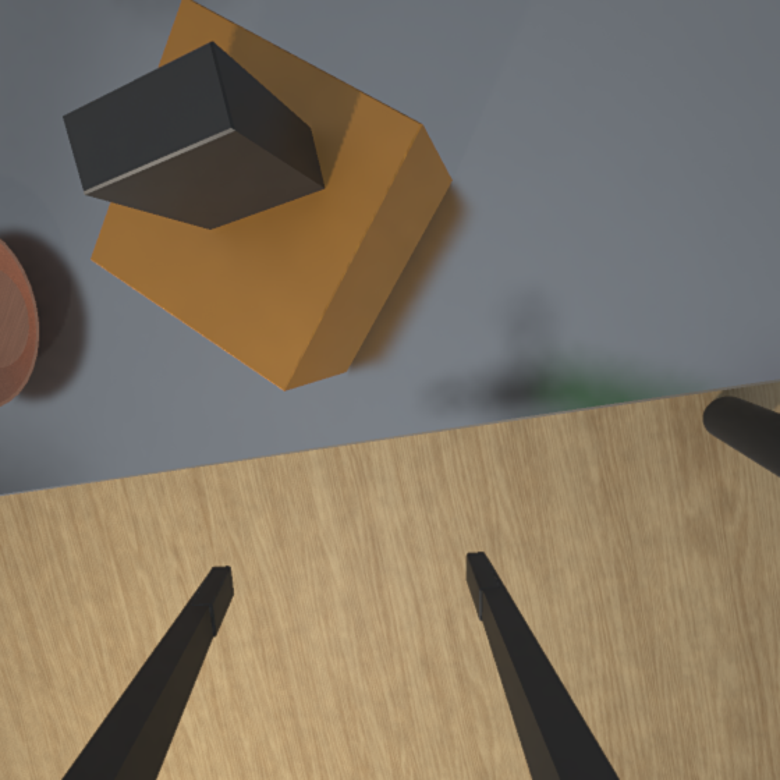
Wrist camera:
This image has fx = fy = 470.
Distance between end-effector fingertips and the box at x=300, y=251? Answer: Roughly 15.3 cm.
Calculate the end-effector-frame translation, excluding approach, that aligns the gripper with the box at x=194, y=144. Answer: The offset is 5.1 cm left and 14.2 cm up.
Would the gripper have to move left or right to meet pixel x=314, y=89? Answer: Left.
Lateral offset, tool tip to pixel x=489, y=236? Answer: Probably 8.3 cm right.
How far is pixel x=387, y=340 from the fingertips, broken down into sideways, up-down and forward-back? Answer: Move the gripper 2.0 cm right, 5.9 cm up and 17.8 cm forward.
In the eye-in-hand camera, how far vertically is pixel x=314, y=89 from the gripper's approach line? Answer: Jog 18.5 cm up.
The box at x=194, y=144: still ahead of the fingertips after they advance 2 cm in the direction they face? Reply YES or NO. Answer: YES
